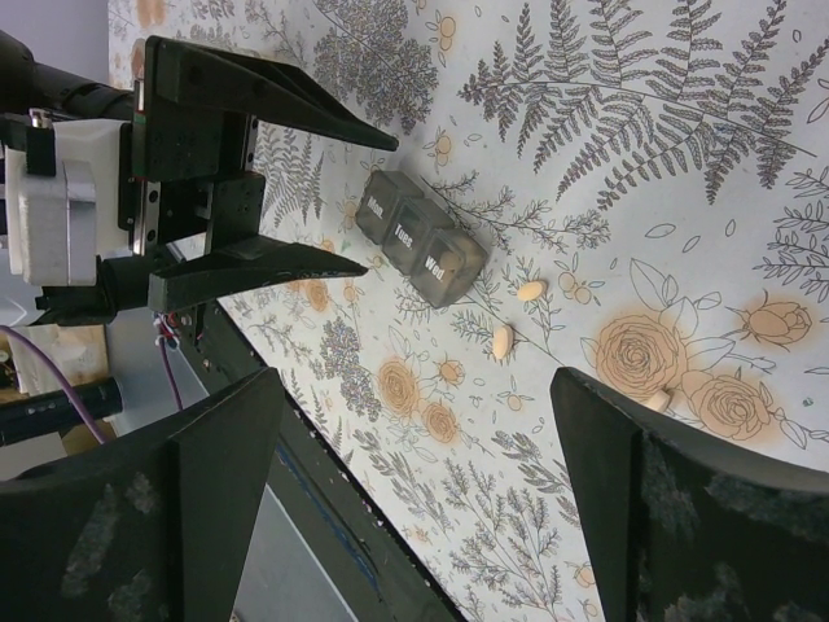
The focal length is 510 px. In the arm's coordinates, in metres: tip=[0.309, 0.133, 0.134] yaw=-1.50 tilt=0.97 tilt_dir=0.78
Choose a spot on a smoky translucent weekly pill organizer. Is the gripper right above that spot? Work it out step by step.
Smoky translucent weekly pill organizer: pixel (442, 259)
Spot straight below the gripper: (603, 318)
Gap right in the picture ≈ -0.080 m
Gap up in the picture ≈ 0.025 m
Picture right, in the arm's axes = (cos(yaw), sin(yaw)) = (cos(-1.50), sin(-1.50)) = (0.071, -0.997)
Picture up, in the arm's axes = (-sin(yaw), cos(yaw)) = (0.997, 0.071)
Move = gap right × picture right + gap up × picture up = -0.080 × (0.071, -0.997) + 0.025 × (0.997, 0.071) = (0.019, 0.082) m
Target = tip + move = (0.309, 0.133) + (0.019, 0.082) = (0.328, 0.215) m
Distance to move = √(0.019² + 0.082²) = 0.084 m
Lined up (within 0.02 m)? 0.084 ≥ 0.02, so no
